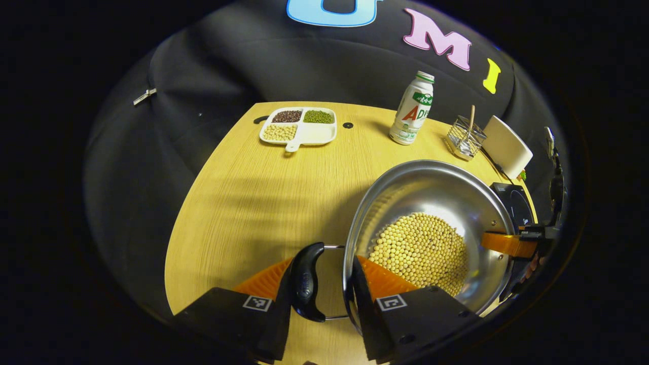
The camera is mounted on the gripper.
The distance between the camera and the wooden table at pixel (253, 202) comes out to 0.219 meters.
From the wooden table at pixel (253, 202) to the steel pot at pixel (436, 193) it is 0.275 meters.
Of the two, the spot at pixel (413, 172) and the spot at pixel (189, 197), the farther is the spot at pixel (189, 197).
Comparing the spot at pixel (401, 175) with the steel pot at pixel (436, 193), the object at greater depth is the steel pot at pixel (436, 193).
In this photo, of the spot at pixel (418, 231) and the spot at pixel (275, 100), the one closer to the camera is the spot at pixel (418, 231).
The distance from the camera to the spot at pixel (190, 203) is 0.204 meters.
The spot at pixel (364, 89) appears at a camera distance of 0.464 meters.
